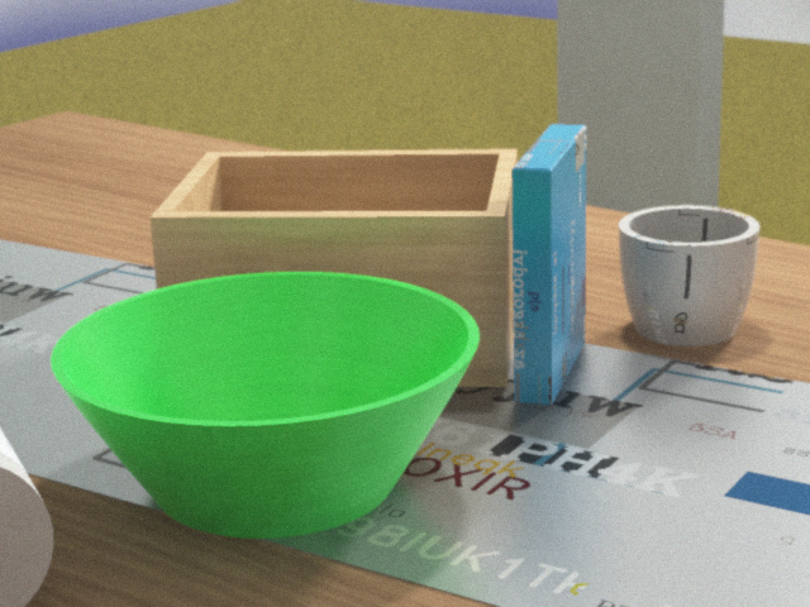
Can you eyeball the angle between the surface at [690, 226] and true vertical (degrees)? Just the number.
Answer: 2
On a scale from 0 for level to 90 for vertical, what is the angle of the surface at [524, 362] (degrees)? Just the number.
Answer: 90
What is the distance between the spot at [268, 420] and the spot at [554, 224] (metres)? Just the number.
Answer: 0.164
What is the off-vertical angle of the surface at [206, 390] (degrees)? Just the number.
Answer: 31
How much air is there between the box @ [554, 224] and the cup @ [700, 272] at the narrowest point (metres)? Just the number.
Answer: 0.018
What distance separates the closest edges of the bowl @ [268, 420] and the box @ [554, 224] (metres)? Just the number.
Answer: 0.036
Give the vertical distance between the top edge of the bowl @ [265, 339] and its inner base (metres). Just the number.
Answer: 0.050
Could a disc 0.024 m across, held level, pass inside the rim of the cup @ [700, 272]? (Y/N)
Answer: Y.
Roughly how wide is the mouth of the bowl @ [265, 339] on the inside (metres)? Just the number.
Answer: 0.135
